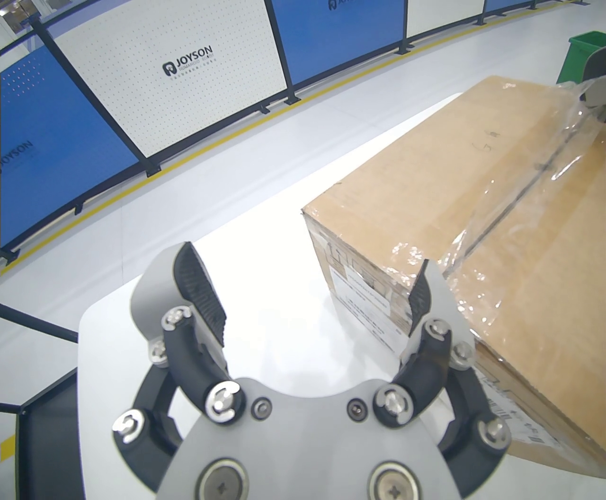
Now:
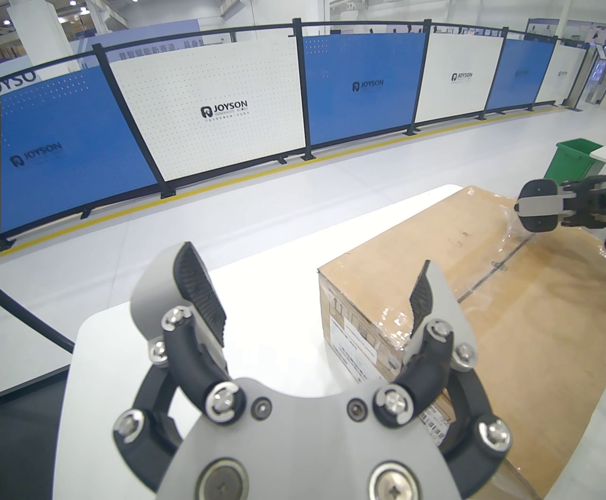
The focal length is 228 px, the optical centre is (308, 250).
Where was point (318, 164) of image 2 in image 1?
[305, 106]
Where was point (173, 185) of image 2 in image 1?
[156, 160]
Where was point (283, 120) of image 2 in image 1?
[257, 60]
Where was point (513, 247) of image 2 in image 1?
[558, 143]
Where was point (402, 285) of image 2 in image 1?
[416, 211]
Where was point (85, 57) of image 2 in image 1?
[28, 39]
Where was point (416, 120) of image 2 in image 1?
[408, 34]
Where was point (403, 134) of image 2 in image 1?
[395, 54]
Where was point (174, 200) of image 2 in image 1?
[161, 176]
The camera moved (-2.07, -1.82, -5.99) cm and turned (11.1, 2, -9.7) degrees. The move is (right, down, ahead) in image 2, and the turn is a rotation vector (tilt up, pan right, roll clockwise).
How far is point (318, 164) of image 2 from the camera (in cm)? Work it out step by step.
In image 1: (305, 106)
Lens distortion: small
Corrected for the turn = (305, 106) rotated by (-11.1, -2, 9.7) degrees = (316, 162)
Disparity in x = 316 - 318 = -2 px, too small to triangulate
Estimated depth ≈ 239.1 cm
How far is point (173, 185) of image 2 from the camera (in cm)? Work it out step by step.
In image 1: (156, 160)
Lens distortion: too large to triangulate
Estimated depth ≈ 217.1 cm
